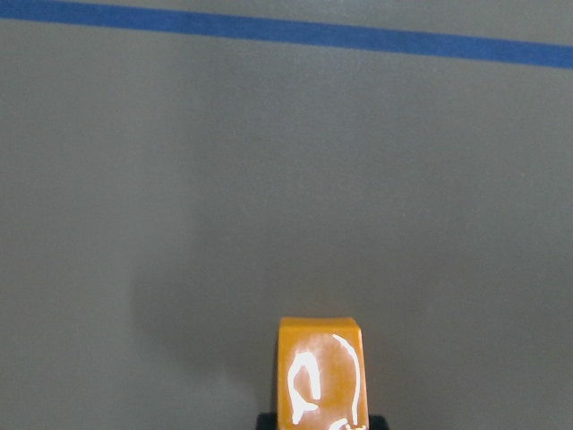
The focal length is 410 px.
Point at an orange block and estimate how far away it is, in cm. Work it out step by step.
Location: (320, 380)
Opposite edges: (277, 373), (363, 373)
Span in the image = 363 - 277 = 86 px
Actual span ≈ 3.1 cm
Distance = focal length · actual span / span in the image = 410 · 3.1 / 86 = 14.8 cm
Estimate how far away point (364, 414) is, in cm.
14.6
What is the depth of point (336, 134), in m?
0.181
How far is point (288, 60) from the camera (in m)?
0.183
